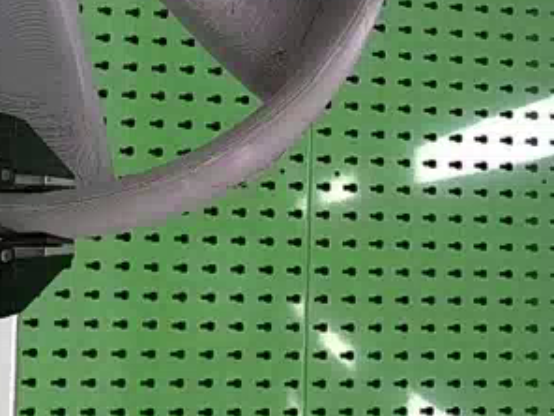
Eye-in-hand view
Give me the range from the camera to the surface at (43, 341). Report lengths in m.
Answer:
0.603 m
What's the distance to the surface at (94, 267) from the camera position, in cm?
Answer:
62.5 cm
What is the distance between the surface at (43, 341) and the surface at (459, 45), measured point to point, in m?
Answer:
0.850 m
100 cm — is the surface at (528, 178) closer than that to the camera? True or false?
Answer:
True
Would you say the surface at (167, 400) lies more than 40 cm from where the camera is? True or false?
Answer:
True
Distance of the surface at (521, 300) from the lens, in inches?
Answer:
28.9 in
